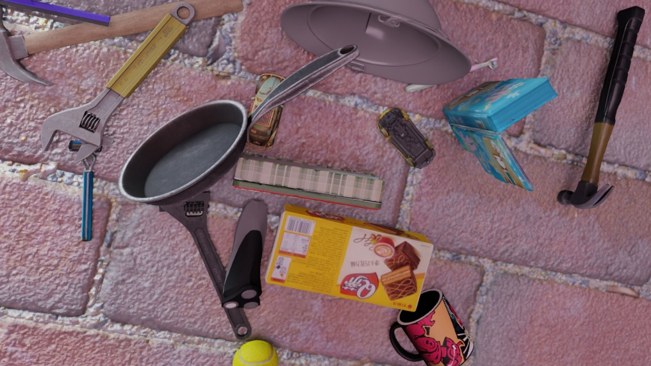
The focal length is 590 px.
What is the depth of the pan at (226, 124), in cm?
77.0
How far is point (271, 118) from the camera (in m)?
0.82
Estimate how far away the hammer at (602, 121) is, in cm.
93.3
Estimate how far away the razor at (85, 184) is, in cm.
81.9
